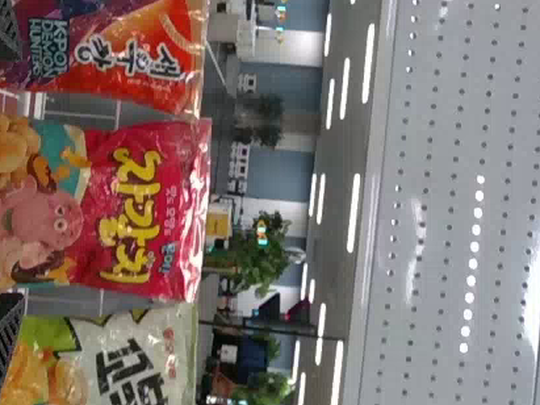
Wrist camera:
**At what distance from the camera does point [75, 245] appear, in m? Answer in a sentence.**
Point [75, 245] sits about 0.415 m away.

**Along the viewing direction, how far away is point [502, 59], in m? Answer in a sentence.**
I'd estimate 0.498 m.

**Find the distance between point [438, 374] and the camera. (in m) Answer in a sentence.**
Its depth is about 0.508 m.

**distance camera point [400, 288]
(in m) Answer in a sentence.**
It's 0.506 m away.

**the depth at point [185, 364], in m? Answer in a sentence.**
It's 0.478 m away.

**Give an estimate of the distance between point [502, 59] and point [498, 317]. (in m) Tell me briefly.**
Best guess: 0.242 m.

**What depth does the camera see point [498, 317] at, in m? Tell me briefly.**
About 0.510 m from the camera.

